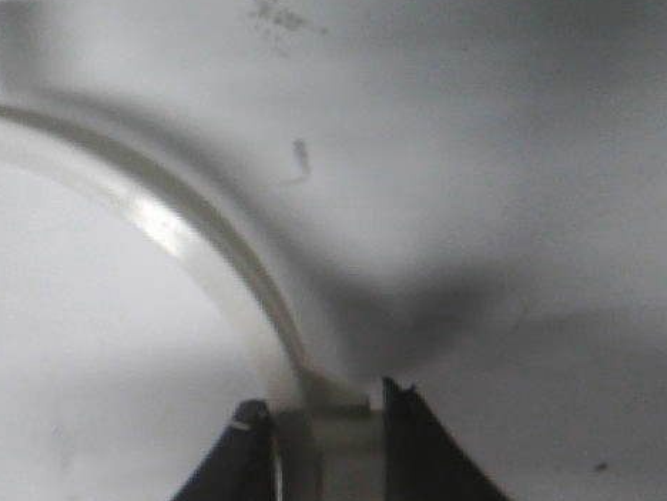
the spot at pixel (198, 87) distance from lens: 12.8 centimeters
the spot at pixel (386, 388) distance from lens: 13.0 centimeters
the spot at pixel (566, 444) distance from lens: 14.8 centimeters
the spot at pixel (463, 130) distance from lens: 13.0 centimeters
